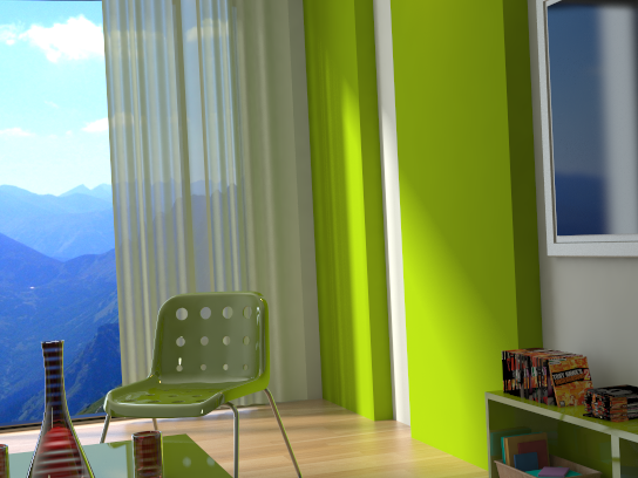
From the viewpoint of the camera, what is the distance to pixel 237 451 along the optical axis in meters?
3.49

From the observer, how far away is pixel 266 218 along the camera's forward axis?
5910 millimetres

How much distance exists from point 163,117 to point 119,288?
955 mm

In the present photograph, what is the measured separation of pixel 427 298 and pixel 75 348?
26.0ft

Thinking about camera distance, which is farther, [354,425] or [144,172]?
[144,172]

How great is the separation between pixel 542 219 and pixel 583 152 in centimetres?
41

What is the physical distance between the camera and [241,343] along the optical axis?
3.90m

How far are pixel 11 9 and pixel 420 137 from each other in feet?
27.2

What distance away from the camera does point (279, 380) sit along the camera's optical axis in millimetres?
5887

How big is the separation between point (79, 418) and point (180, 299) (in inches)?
80.0

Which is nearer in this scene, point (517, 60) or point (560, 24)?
point (560, 24)

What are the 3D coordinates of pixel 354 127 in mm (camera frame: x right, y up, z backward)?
(185, 573, -5333)

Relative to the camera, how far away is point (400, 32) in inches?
184

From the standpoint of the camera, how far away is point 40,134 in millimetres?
11669

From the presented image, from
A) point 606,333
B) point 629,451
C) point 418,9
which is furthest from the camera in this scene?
point 418,9

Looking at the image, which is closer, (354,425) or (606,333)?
(606,333)

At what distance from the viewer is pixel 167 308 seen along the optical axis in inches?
158

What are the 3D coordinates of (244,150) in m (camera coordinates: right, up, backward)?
(-0.41, 0.49, -5.88)

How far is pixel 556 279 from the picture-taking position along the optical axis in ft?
11.9

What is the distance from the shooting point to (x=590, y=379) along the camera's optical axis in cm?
325

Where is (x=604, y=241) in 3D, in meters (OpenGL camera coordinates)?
(0.92, -0.01, -3.28)

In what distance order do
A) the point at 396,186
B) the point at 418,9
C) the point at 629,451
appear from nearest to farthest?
the point at 629,451
the point at 418,9
the point at 396,186

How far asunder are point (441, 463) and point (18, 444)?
2.22 m
